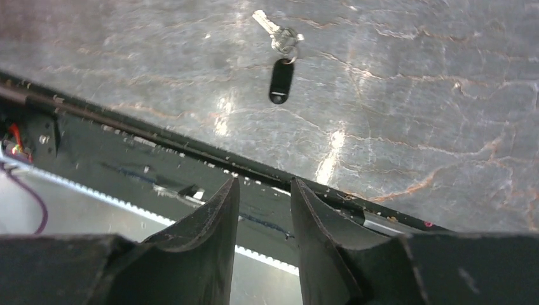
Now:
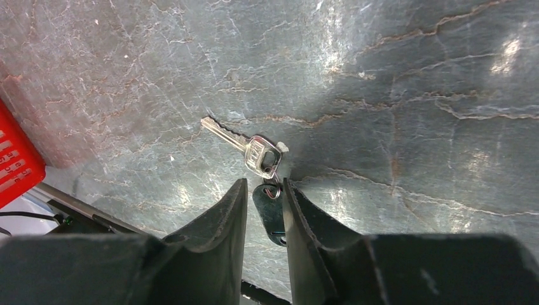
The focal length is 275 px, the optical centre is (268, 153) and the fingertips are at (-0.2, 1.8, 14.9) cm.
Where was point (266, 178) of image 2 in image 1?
[284, 55]
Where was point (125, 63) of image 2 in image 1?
out of view
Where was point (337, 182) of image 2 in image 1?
[321, 60]
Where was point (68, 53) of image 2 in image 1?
out of view
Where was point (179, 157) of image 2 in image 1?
[216, 36]
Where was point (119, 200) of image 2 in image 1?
[104, 74]
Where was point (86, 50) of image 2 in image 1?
out of view
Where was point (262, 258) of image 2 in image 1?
[248, 121]
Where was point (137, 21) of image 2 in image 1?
out of view
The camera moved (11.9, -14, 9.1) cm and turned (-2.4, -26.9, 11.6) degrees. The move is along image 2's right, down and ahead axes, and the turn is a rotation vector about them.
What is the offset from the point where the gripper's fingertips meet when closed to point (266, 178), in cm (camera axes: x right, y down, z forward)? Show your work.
Same point in image 1: (284, 55)
Lens distortion: small
With the camera's turn undone = (284, 55) rotated by (2.4, 26.9, -11.6) degrees = (402, 12)
Parallax in y = 12 - 178 = -166 px
Pixels from centre = 12 - 153 = -141 px
Depth = (focal length × move down - pixels from centre × move ahead) / parallax = (275 × (-14) - (-141) × 9.1) / (-166) = (-3850 - (-1283.1)) / (-166) = -2566.9 / (-166) = 15.5 cm
Right of the camera = (x - centre x) × depth / focal length = (266 - 268) × 15.5 / 275 = -0.1 cm
Down from the camera = (y - centre y) × depth / focal length = (178 - 153) × 15.5 / 275 = 1.4 cm
Offset = (right, down, depth) - fingertips = (-0.1, 1.4, 15.5) - (-0.2, 1.8, 14.9) = (0.1, -0.4, 0.6) cm
Between the fingers? maybe
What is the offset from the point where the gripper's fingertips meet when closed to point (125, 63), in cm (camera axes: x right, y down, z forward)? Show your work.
Same point in image 1: out of view, so can't triangulate
Estimated depth ≈ 17.0 cm
Right of the camera = (x - centre x) × depth / focal length = (125 - 268) × 17.0 / 275 = -8.8 cm
Down from the camera = (y - centre y) × depth / focal length = (63 - 153) × 17.0 / 275 = -5.6 cm
Offset = (right, down, depth) - fingertips = (-8.8, -5.6, 17.0) - (-0.2, 1.8, 14.9) = (-8.6, -7.4, 2.1) cm
Between the fingers? no
